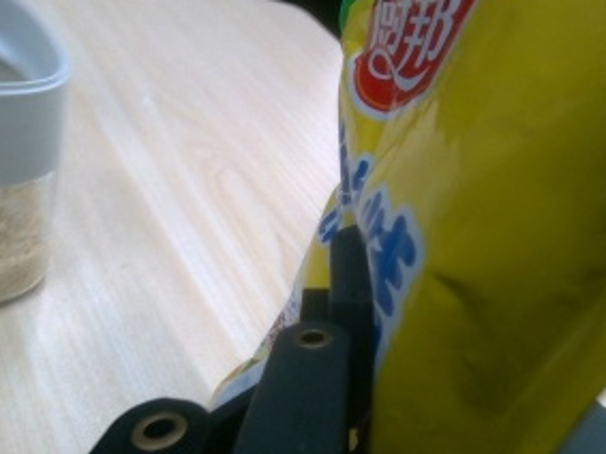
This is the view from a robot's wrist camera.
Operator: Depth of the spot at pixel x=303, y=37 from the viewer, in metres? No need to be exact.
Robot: About 0.62 m
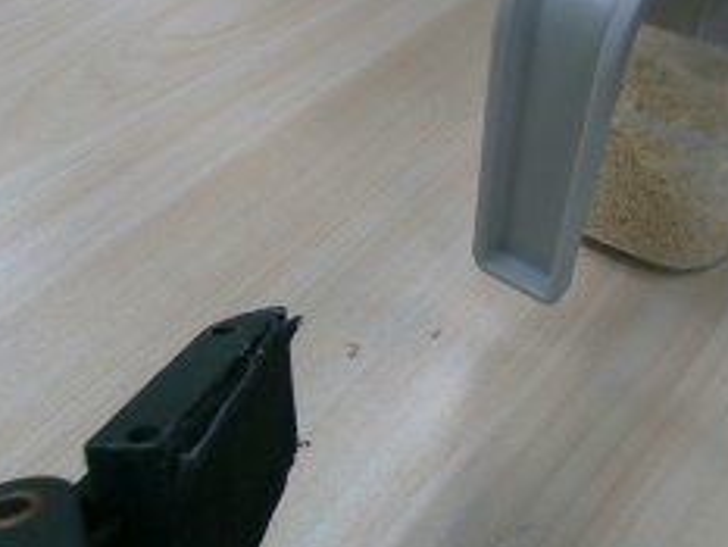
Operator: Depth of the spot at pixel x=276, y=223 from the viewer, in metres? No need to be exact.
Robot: About 0.20 m
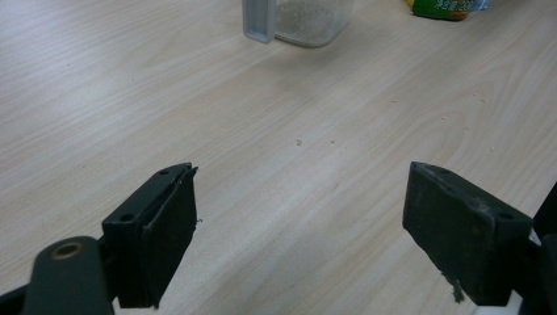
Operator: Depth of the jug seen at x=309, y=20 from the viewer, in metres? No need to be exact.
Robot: About 0.25 m
